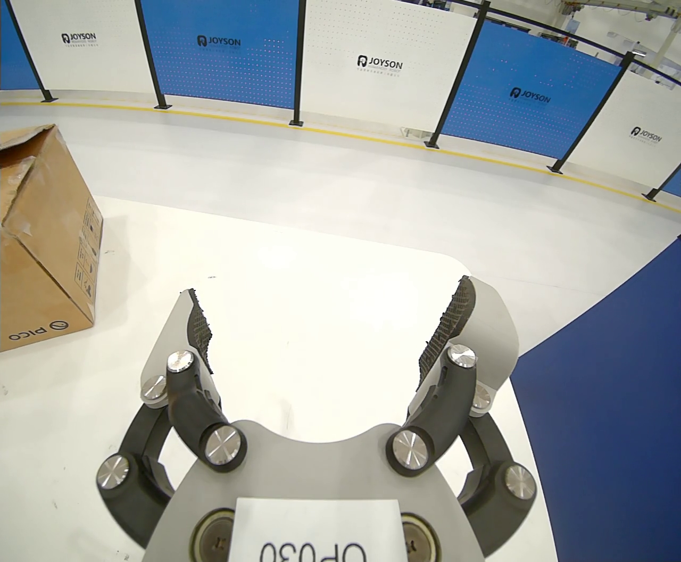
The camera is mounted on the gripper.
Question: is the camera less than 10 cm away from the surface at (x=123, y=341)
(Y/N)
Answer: N

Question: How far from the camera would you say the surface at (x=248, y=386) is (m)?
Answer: 0.29

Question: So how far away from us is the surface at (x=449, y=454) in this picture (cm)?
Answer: 26

